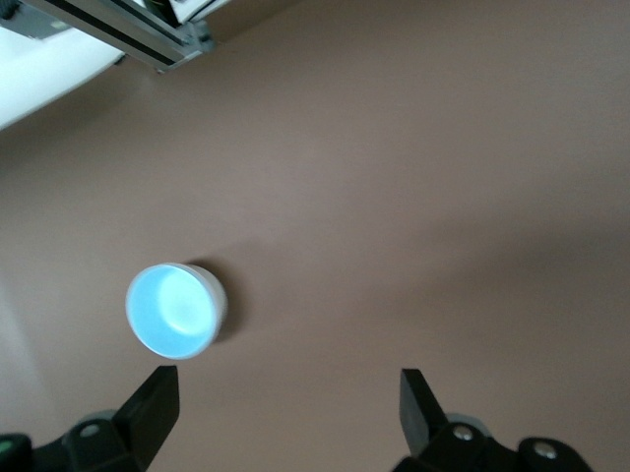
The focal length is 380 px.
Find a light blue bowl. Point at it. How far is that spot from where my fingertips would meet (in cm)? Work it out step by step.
Where the fingertips would meet: at (292, 376), depth: about 16.4 cm
Light blue bowl: at (175, 300), depth: about 52.4 cm
Forward = object depth - fingertip depth = 52.4 - 16.4 = 36.0 cm
Right of the fingertips: about -18.5 cm
Down from the fingertips: about 2.7 cm
Distance = sqrt(forward^2 + right^2 + down^2) = sqrt(36.0^2 + (-18.5)^2 + 2.7^2) = 40.6 cm
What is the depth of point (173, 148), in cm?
51.4
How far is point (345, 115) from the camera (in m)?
0.460
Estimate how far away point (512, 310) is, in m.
0.447
